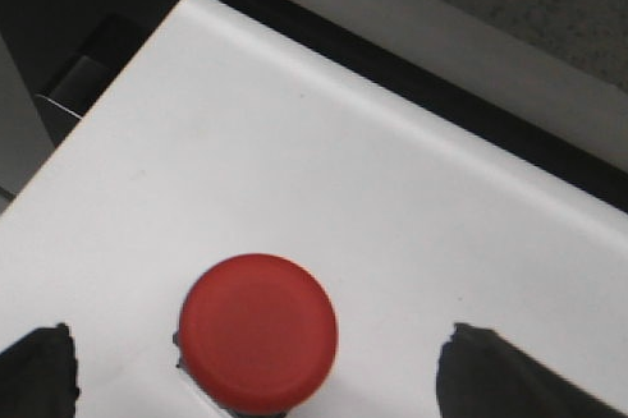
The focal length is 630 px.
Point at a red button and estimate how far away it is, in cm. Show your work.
Location: (257, 321)
Opposite edges: (202, 277), (315, 390)
Size in pixels = √((315 - 202)² + (390 - 277)²) = 160 px
Physical size ≈ 3.8 cm
Depth = focal length × physical size / size in pixels = 630 × 3.8 / 160 = 15.0 cm
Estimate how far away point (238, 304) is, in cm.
15.0
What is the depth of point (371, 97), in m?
0.265
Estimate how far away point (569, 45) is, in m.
0.201
